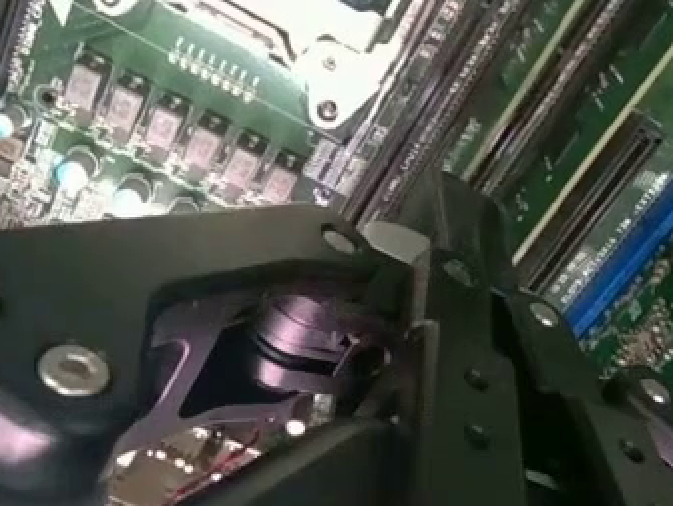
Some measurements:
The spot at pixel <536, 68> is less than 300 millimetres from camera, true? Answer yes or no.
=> yes
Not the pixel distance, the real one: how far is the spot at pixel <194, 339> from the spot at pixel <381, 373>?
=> 26 millimetres
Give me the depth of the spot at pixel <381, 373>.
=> 109 millimetres
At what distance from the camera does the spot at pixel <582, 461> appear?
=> 94 millimetres
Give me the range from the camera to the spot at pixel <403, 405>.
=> 93 millimetres
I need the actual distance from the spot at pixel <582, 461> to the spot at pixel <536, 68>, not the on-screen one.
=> 111 millimetres
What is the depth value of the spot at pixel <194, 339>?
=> 101 millimetres
